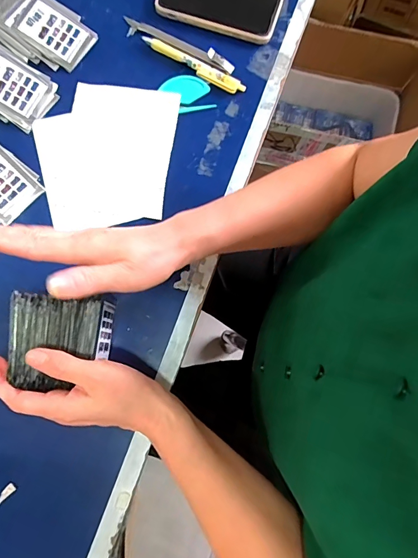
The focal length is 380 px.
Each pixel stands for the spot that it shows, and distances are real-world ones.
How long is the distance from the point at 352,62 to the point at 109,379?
2.571 feet

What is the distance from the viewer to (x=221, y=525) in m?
0.333

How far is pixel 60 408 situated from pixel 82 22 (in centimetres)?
45.0

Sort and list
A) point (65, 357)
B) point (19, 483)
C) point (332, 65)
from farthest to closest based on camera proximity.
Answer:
1. point (332, 65)
2. point (19, 483)
3. point (65, 357)

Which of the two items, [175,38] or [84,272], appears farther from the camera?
[175,38]

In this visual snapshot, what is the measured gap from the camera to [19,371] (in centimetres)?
33.5

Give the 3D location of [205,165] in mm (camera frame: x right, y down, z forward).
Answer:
(-5, -132, 439)

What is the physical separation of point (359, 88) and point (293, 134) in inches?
11.26

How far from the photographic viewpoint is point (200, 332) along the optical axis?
1146mm

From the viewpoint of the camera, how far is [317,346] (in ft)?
1.044

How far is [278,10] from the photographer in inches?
18.97

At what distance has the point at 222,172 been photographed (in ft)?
1.450

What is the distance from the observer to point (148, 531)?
1063mm

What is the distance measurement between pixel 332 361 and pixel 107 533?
0.272 m

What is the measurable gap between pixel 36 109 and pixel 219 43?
237 millimetres

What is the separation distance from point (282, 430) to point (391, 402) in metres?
0.141

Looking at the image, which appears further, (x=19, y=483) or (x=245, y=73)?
(x=245, y=73)

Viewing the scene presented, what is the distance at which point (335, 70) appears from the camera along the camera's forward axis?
2.617 feet

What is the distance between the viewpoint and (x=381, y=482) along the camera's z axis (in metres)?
0.227

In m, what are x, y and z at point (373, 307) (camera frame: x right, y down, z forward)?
(0.109, 0.018, 0.265)

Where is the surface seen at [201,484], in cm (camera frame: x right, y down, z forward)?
(-0.7, 17.3, 33.5)

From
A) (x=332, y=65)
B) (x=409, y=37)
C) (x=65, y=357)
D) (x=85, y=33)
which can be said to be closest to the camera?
(x=65, y=357)

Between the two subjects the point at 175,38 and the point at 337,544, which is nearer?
the point at 337,544
